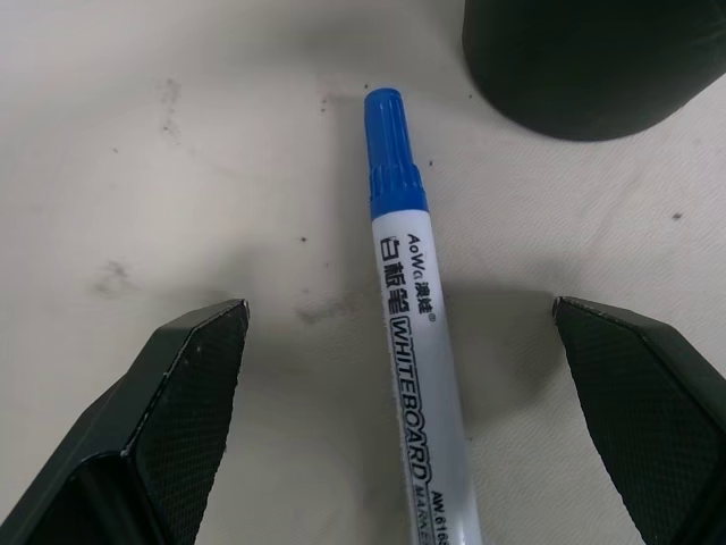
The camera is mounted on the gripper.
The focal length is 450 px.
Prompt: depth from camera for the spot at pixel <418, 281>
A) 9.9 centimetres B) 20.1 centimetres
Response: A) 9.9 centimetres

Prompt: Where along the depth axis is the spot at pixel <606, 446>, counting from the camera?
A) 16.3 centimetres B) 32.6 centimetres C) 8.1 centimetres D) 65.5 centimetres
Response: C) 8.1 centimetres

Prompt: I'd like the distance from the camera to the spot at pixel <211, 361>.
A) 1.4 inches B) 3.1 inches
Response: B) 3.1 inches

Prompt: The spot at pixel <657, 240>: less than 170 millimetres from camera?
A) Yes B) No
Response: A) Yes

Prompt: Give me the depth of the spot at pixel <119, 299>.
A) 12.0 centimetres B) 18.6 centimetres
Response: A) 12.0 centimetres

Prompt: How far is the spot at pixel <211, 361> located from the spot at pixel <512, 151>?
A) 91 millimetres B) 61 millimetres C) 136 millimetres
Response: A) 91 millimetres

